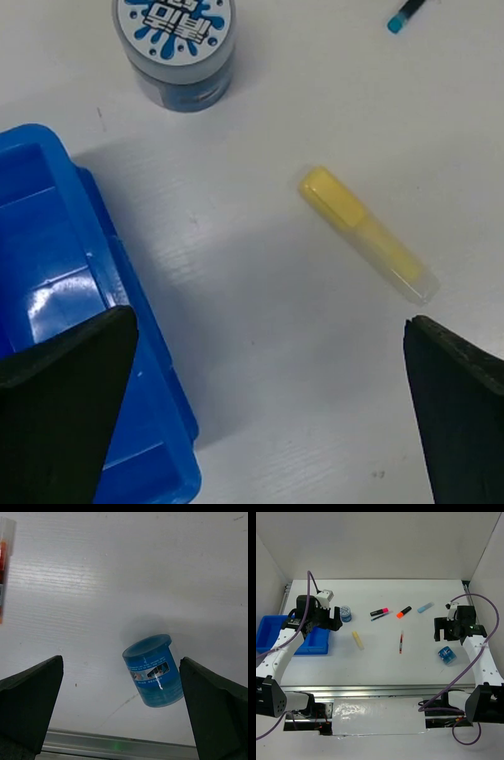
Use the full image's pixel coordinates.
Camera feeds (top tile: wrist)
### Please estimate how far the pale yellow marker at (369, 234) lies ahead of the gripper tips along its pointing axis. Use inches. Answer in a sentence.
The approach depth from the fingertips to the pale yellow marker at (369, 234) is about 6 inches.

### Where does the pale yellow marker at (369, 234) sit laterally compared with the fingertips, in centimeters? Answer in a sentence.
Lining my fingers up with the pale yellow marker at (369, 234) takes a sideways move of 6 centimeters to the right.

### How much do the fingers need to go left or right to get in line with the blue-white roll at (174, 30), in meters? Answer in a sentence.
The left/right displacement of the blue-white roll at (174, 30) relative to the tool tip is 0.05 meters to the left.

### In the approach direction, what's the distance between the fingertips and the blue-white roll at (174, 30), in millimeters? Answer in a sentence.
In the pointing direction, the distance still to close between the jaws and the blue-white roll at (174, 30) is 172 millimeters.

